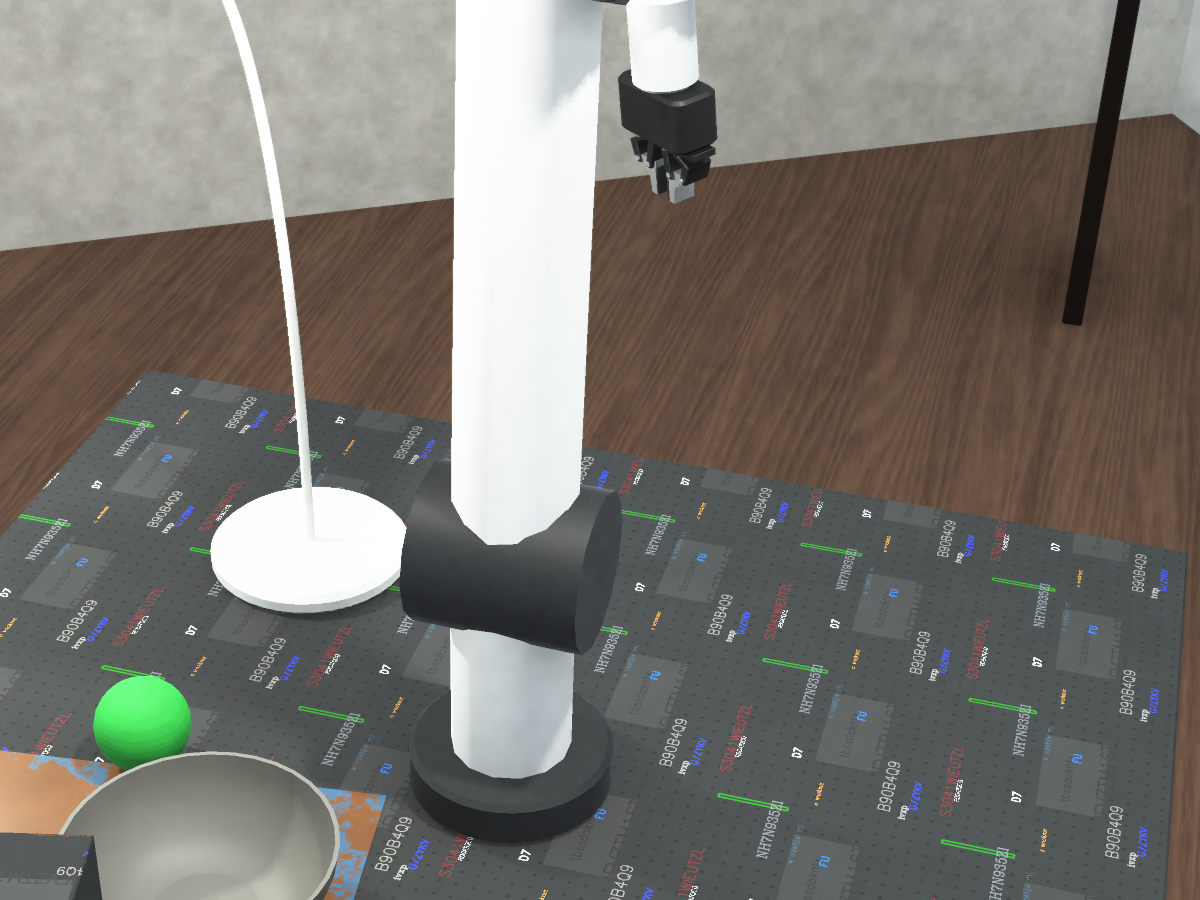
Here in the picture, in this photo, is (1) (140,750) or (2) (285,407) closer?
(1) (140,750)

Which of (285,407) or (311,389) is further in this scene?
(311,389)

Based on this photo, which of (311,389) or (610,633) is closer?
(610,633)

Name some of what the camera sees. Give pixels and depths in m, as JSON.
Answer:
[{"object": "ball", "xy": [141, 722], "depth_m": 1.438}]

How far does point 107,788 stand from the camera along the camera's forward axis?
1375mm

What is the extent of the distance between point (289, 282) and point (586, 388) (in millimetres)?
1963

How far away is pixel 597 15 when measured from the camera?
3.875 feet

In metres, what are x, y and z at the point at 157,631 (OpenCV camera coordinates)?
(-0.338, 0.139, 1.610)

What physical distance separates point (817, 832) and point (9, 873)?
55.5 cm

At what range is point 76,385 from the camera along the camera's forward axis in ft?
11.421

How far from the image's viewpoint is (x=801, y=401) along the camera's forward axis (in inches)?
138.20

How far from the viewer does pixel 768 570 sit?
170.0 cm

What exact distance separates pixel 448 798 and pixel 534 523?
0.221m

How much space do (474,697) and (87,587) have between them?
1.339 ft

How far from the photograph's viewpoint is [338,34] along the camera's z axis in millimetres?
3841

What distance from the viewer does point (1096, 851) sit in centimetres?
144.2

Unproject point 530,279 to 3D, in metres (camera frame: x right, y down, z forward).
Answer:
(-0.041, -0.100, 1.234)

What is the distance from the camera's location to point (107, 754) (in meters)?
1.451
